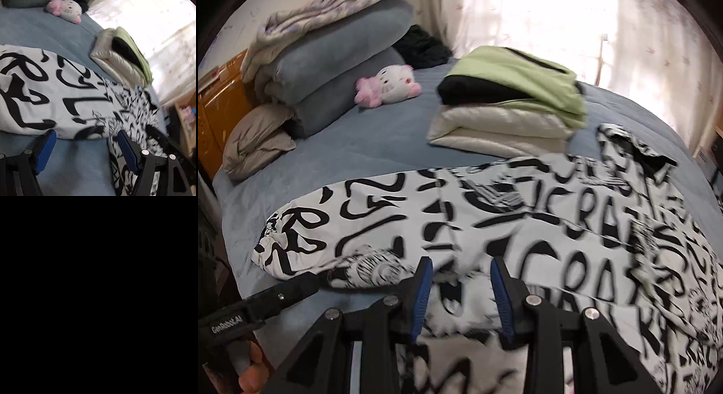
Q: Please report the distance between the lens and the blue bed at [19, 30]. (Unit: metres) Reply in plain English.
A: It's roughly 0.173 m from the lens.
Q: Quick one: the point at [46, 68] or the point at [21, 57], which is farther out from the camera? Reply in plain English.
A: The point at [46, 68] sits farther back.
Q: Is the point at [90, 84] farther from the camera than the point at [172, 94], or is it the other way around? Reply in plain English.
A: The point at [172, 94], it's more distant.
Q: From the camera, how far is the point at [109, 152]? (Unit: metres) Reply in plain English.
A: Somewhere near 0.196 m.
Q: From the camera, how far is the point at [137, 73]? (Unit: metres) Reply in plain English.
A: Close to 0.410 m.
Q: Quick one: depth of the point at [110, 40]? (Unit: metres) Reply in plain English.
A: Somewhere near 0.381 m.
